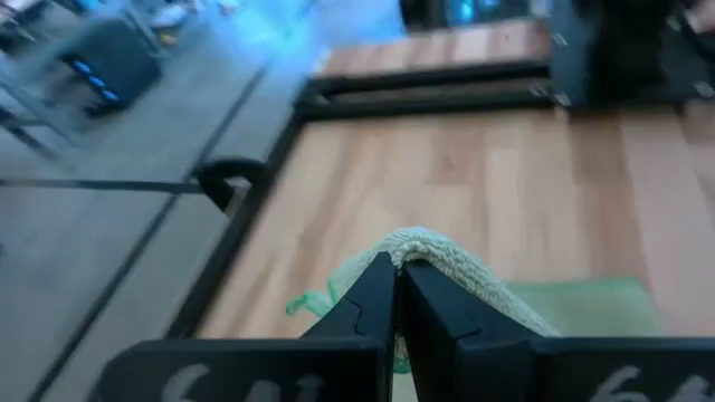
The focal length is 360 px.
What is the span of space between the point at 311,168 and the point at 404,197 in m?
0.131

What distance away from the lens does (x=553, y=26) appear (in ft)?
1.392

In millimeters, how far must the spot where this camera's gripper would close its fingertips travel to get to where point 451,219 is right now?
234

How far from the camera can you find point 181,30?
3622 millimetres

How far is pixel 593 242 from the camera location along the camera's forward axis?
28.0 cm

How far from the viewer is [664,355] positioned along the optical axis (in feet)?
0.114

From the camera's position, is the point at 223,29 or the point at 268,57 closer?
the point at 268,57

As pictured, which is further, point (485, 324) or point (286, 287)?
point (286, 287)

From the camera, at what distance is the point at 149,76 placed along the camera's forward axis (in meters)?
2.959

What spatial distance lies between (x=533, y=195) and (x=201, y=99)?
8.957 ft

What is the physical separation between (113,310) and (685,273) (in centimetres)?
188.9

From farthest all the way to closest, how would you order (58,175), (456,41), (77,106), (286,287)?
(77,106)
(58,175)
(456,41)
(286,287)

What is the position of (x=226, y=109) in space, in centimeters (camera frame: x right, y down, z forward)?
(-89.7, -63.0, 240.0)

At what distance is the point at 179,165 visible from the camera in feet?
6.997

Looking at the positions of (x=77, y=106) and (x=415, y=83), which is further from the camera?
(x=77, y=106)

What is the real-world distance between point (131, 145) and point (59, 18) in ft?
4.671

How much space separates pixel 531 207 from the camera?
1.036 feet

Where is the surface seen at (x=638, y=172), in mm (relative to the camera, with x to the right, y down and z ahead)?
(236, -27, 305)

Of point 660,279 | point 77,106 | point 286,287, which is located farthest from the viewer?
point 77,106

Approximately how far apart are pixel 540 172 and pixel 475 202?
2.62 inches

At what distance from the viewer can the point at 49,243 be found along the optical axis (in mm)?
2019

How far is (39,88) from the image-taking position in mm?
2647

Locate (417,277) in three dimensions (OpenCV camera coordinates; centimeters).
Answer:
(1.3, 1.7, 8.5)

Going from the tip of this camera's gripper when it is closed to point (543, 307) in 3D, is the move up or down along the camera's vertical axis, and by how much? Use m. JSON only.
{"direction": "down", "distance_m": 0.056}

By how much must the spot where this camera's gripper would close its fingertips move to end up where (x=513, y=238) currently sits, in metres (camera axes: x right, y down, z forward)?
(0.117, 0.009, 0.193)

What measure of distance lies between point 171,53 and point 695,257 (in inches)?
156.71

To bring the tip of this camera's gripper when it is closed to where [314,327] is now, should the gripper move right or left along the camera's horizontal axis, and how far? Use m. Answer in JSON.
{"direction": "left", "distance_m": 0.018}
